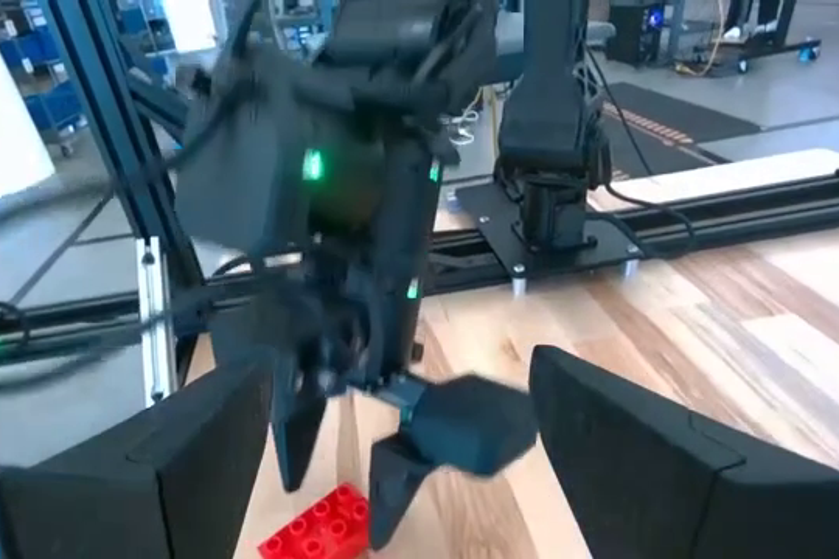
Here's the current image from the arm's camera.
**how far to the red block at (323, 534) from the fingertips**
206 millimeters

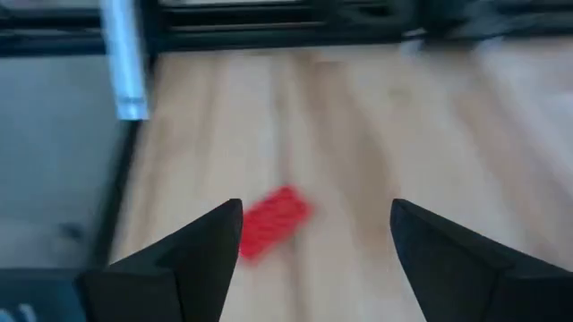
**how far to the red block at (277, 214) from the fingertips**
118 millimeters

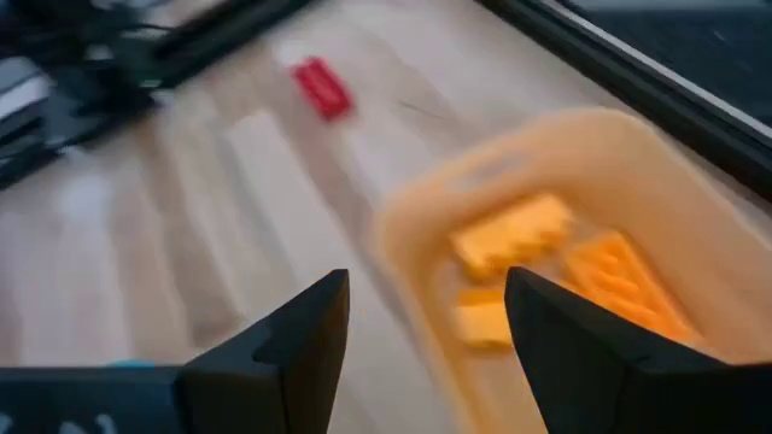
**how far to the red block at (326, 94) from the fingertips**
258 millimeters

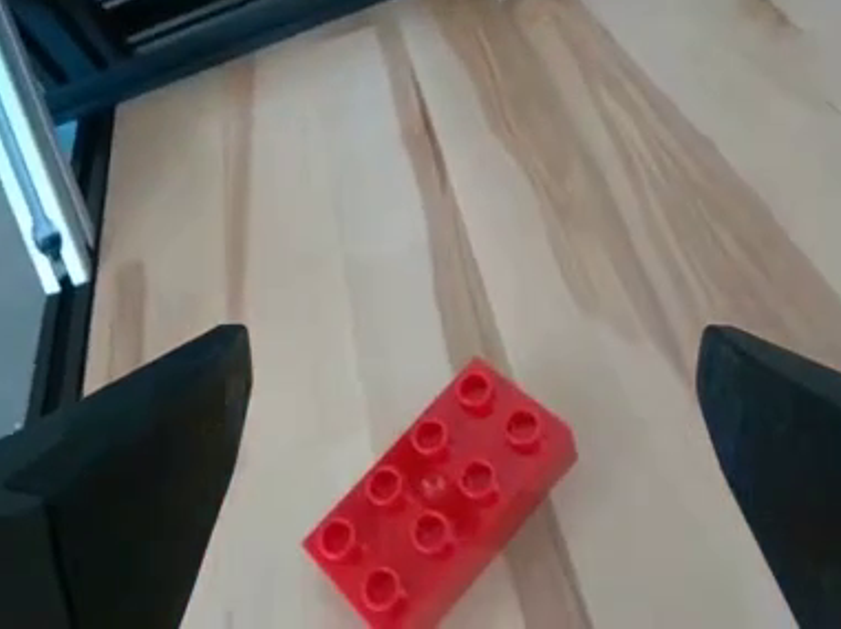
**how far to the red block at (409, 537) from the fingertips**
66 millimeters

